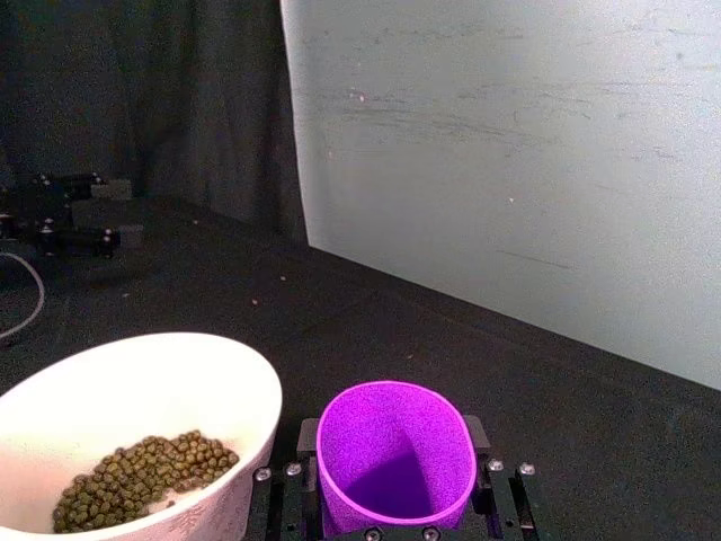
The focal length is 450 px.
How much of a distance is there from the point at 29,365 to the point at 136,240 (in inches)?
5.56

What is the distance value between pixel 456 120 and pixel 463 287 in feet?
0.973

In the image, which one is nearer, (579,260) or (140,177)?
(579,260)

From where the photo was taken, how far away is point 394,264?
3.005 feet

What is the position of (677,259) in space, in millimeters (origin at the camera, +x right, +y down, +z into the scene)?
(423, -15, 585)

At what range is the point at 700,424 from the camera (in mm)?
310

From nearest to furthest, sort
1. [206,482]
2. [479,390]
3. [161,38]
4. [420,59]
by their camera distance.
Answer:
[206,482] < [479,390] < [420,59] < [161,38]

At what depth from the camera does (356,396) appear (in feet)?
0.516

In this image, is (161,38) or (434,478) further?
(161,38)

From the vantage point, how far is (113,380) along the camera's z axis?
251 millimetres

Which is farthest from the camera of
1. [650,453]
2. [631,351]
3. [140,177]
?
[140,177]

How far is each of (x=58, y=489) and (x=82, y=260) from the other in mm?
405

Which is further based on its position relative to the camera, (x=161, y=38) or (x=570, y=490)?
(x=161, y=38)

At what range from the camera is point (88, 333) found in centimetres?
41.9

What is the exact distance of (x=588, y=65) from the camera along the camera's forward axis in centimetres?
58.5

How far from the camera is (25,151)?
72.5 centimetres

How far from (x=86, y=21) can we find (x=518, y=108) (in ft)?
2.318

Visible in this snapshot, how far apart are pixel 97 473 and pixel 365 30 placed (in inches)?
31.14

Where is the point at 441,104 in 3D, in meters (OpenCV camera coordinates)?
(0.136, -0.278, 0.738)

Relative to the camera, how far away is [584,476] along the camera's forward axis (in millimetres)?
272

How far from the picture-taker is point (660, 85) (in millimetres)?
542

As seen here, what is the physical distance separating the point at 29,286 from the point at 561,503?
555 mm

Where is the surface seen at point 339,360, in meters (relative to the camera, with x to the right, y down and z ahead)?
(-0.017, 0.076, 0.381)
